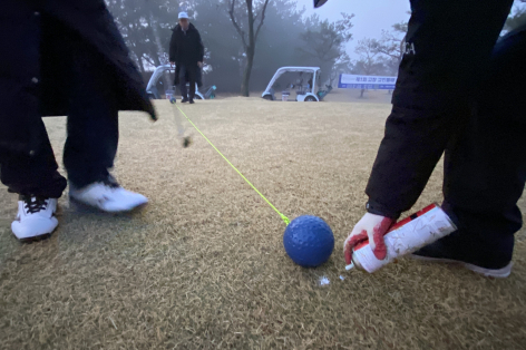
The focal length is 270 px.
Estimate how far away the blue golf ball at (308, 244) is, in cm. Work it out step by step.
Opposite edges: (308, 214), (308, 267)
Actual size ≈ 14.3 cm
Size in pixels = 267 - 214 = 53 px
Depth = focal length * actual size / size in pixels = 270 * 14.3 / 53 = 72.8 cm
